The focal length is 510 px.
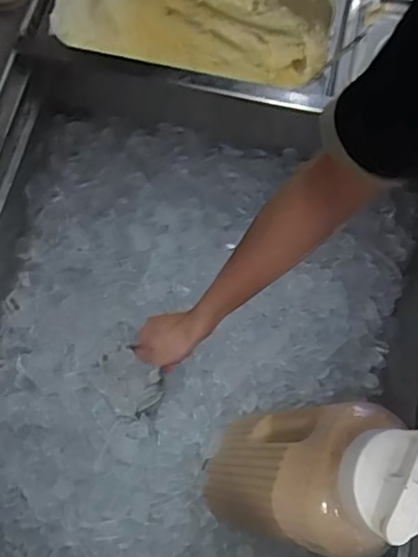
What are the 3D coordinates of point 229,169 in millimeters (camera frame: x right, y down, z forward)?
(25, -129, 702)

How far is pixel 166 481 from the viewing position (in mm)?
542

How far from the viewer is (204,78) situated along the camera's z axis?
0.588 metres

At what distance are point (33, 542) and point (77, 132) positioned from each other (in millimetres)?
486

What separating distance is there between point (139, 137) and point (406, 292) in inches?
15.10

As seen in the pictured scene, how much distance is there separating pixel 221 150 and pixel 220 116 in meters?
0.087

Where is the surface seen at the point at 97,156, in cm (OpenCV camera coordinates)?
(-13.9, -14.0, 67.9)

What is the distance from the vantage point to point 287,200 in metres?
0.480

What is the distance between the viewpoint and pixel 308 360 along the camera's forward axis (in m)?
0.651

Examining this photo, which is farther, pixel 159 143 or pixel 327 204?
pixel 159 143

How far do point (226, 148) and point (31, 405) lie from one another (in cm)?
39.9

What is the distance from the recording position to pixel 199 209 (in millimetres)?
699

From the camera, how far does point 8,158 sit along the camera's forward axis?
58.7 cm

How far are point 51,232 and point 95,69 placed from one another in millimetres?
182

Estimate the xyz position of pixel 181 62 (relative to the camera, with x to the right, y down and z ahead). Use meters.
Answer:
(-0.039, -0.277, 0.779)

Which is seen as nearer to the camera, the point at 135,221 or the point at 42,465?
the point at 42,465

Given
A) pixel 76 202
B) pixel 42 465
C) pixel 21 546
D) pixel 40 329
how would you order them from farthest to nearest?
1. pixel 76 202
2. pixel 40 329
3. pixel 42 465
4. pixel 21 546

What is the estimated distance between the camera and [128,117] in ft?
2.267

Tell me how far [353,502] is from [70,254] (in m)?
0.456

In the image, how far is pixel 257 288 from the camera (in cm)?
53.7

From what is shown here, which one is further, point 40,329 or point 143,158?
point 143,158

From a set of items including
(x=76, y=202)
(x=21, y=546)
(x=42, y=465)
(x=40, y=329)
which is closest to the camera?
(x=21, y=546)

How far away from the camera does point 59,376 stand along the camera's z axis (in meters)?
0.586
